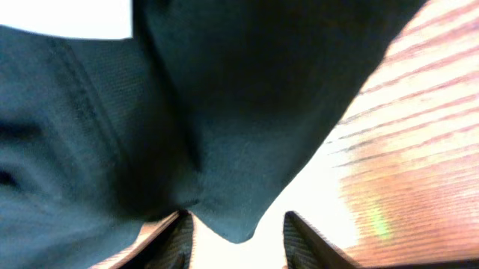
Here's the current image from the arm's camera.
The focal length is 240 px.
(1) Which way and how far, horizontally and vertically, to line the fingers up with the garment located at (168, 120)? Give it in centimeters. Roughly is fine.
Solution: left: 3 centimetres; up: 3 centimetres
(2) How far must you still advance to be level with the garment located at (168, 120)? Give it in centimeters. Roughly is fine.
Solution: 3 centimetres
